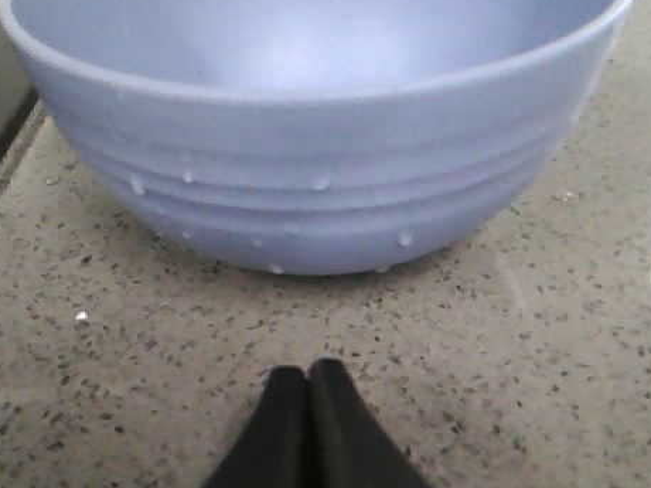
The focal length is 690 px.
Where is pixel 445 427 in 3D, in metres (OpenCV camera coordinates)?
(0.026, 0.040, 0.152)

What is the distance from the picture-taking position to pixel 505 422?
0.15m

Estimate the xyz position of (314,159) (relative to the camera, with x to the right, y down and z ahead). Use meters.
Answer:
(-0.002, -0.015, 0.123)

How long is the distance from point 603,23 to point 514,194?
0.04 m

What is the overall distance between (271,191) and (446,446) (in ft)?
0.22

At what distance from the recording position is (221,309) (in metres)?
0.18

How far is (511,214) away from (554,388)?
0.07 metres

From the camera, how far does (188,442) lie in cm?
15.1

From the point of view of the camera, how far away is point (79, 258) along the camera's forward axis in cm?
20.0

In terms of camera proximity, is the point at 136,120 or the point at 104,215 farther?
the point at 104,215

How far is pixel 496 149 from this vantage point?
0.13m

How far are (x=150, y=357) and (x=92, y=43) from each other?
9.1 centimetres

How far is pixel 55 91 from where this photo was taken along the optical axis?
0.444 ft

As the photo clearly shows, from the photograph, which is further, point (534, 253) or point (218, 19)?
point (218, 19)

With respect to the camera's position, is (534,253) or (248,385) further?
(534,253)

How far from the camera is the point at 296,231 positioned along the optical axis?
13.9 cm

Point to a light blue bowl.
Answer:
(321, 86)

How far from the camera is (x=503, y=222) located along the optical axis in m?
0.21
